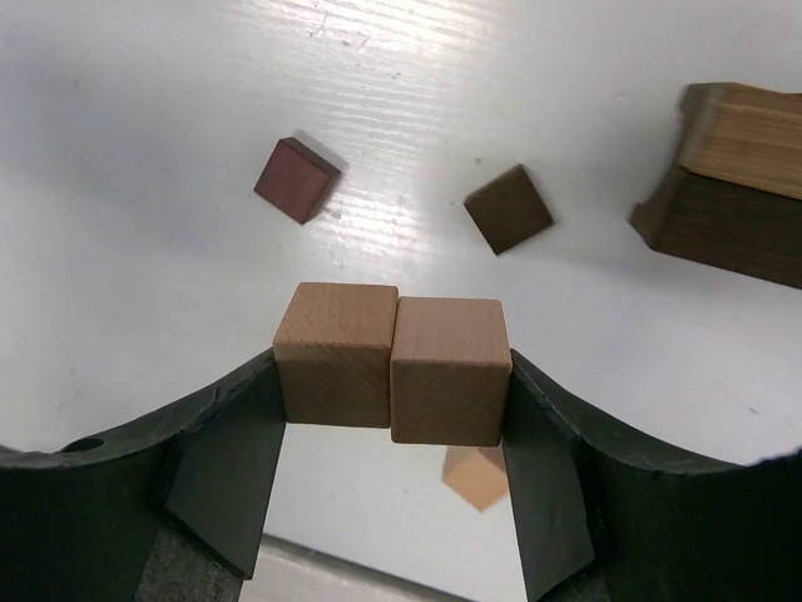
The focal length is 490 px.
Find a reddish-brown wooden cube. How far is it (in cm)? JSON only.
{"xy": [298, 178], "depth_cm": 22.8}
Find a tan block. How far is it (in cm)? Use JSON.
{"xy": [332, 341], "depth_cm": 12.7}
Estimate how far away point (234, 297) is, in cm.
27.5
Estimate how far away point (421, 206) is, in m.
0.236
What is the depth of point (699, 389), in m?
0.244
